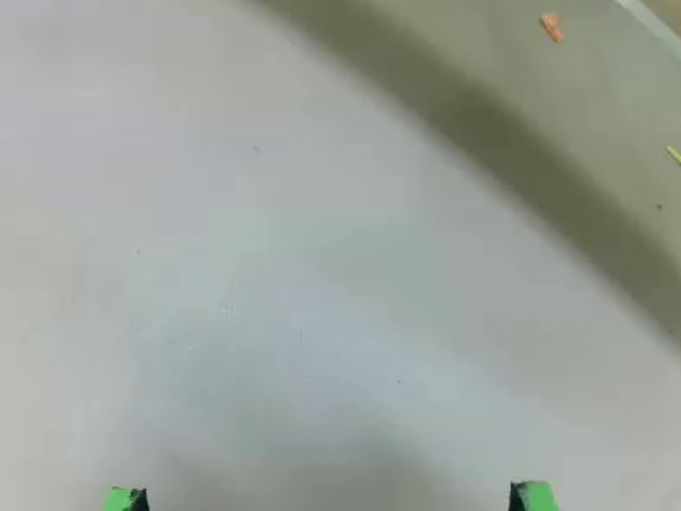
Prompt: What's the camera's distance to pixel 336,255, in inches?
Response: ~10.1 inches.

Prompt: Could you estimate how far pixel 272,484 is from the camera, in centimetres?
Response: ~23.3 centimetres.

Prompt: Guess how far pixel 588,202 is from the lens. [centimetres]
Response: ~28.1 centimetres.

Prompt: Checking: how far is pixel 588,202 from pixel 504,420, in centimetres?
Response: ~11.1 centimetres.

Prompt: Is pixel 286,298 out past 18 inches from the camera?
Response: No.

